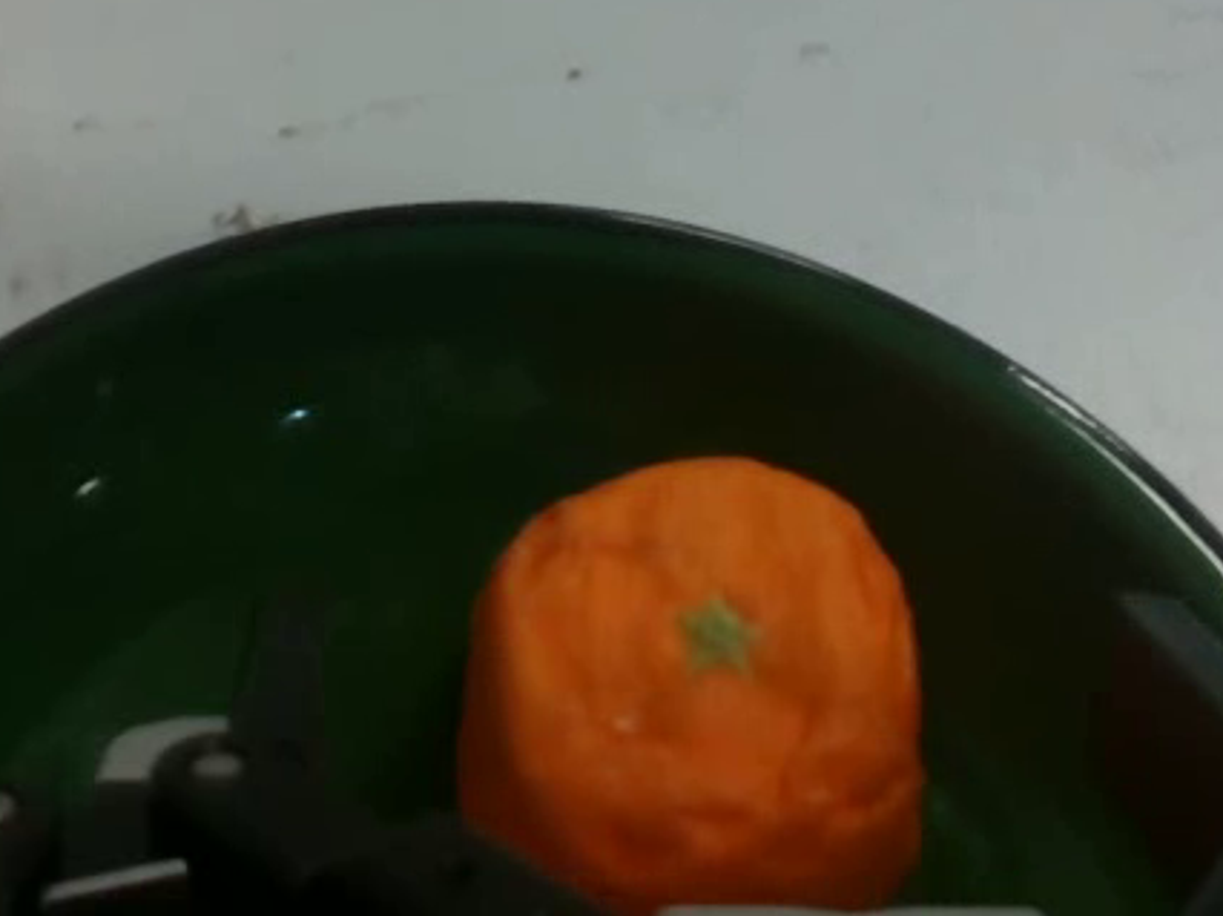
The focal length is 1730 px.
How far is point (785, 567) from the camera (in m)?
0.197
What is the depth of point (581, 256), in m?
0.239
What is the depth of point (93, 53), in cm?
29.7
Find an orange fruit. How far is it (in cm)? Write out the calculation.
Pixel: (699, 681)
Endpoints: (463, 695), (919, 681)
Size in the image = √((919 − 463)² + (695 − 681)²) = 456 px
True size ≈ 5.2 cm
Depth = focal length × true size ÷ size in the image = 1730 × 5.2 ÷ 456 = 19.7 cm
